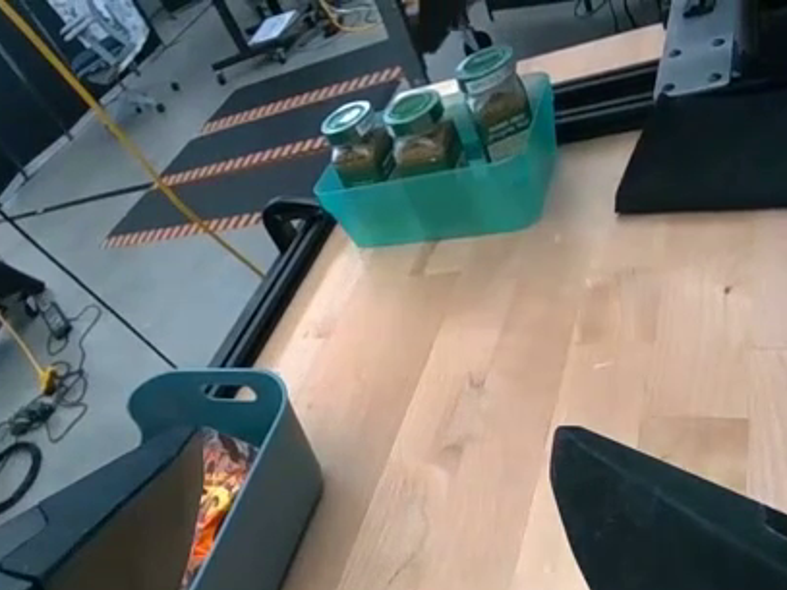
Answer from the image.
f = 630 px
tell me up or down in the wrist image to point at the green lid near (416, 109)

up

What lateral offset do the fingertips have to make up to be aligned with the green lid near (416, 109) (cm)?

6.5 cm to the right

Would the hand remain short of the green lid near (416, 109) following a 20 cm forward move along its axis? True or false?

true

